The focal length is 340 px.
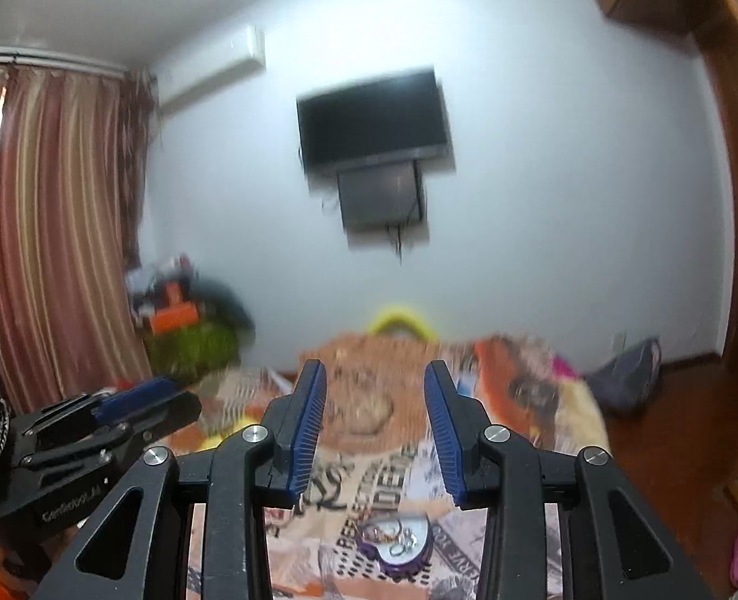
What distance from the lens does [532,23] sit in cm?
113.1

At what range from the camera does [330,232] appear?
5.635ft

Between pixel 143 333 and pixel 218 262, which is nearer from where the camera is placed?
pixel 143 333

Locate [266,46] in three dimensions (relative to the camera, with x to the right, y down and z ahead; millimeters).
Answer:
(-627, -1521, 1528)

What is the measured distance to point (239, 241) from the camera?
1.873 m

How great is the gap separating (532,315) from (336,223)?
3.637 feet

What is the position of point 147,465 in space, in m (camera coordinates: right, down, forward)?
(-0.056, 0.043, 0.064)

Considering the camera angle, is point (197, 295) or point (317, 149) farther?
point (197, 295)

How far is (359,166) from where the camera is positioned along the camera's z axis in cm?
151.6

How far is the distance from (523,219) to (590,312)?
0.606 metres

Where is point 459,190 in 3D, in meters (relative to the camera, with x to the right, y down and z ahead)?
(0.429, -0.517, 1.492)

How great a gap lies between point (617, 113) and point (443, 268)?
126.9 cm

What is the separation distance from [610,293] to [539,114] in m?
0.962

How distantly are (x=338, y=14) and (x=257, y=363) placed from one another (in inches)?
86.03

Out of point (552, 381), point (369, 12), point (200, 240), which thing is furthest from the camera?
point (200, 240)

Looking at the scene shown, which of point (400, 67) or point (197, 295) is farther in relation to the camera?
point (197, 295)

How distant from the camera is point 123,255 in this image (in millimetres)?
1775

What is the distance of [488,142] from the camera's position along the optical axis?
139.2 cm

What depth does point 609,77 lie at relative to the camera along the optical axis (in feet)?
3.594

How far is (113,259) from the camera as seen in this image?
5.294 feet

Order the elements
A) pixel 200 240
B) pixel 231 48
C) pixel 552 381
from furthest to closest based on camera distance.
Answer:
pixel 200 240
pixel 231 48
pixel 552 381

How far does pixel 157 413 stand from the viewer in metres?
0.137

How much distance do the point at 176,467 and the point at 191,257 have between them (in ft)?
7.419
